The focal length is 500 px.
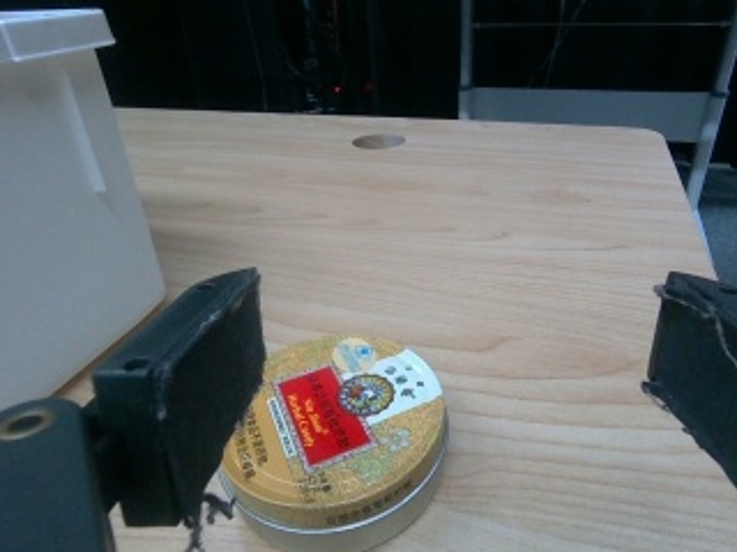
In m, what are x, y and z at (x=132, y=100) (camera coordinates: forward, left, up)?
(1.986, 0.901, 0.677)

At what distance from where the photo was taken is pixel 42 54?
6.61 inches

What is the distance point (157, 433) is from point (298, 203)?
0.981 feet

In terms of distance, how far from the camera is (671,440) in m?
0.16

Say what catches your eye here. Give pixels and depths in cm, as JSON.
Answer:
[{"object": "box wall", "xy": [12, 228], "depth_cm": 17.2}, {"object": "round gold tin", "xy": [335, 442], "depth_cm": 14.3}]

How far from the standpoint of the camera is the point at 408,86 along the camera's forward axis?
6.218 ft

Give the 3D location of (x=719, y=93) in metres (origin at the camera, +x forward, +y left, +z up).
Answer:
(1.309, -0.975, 0.509)

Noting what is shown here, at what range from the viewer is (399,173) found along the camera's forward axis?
0.39 meters

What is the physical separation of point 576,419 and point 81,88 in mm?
213

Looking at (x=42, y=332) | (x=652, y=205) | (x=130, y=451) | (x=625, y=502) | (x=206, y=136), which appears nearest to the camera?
(x=130, y=451)

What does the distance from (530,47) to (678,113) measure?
0.59 m

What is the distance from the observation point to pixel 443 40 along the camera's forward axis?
5.888ft

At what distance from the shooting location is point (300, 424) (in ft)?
0.49

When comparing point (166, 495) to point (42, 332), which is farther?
point (42, 332)

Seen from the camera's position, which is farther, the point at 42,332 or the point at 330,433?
the point at 42,332

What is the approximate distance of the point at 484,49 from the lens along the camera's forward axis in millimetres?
1745

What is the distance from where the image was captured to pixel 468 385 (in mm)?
190

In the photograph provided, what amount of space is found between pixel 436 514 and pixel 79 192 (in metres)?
0.17
